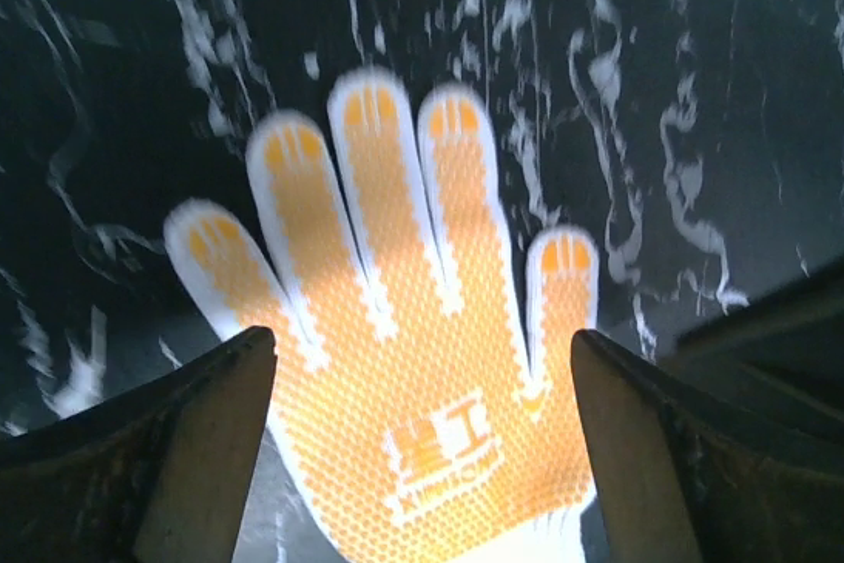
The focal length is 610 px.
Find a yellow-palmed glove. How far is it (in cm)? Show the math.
Pixel: (425, 426)
Edge pixels: (282, 455), (596, 279)
Size in the image = sqrt((596 - 282)^2 + (455 - 279)^2) = 360 px
True size ≈ 13.9 cm
Distance from the camera = focal length * true size / size in the image = 610 * 13.9 / 360 = 23.6 cm
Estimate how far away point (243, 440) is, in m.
0.125
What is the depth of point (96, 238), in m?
0.188
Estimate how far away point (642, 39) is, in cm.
25.5
